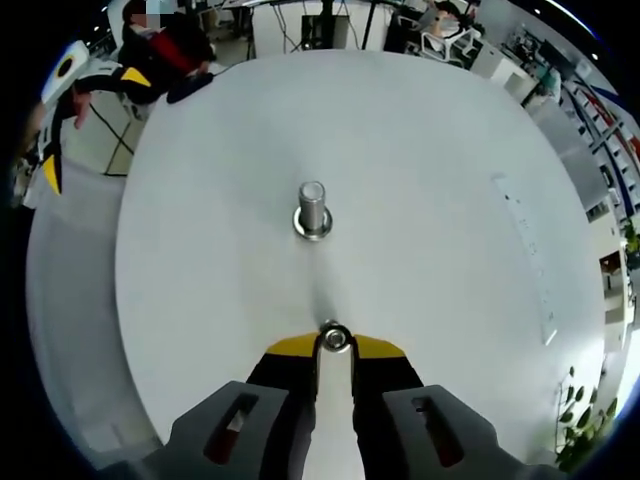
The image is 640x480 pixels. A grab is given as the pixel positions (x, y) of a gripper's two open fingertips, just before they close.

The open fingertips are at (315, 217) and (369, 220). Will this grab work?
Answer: No

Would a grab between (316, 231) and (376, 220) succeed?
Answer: No

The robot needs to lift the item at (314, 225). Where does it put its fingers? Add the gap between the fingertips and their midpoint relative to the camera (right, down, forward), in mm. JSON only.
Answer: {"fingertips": [[287, 213], [336, 209]], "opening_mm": 40, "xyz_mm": [-13, -27, 172]}

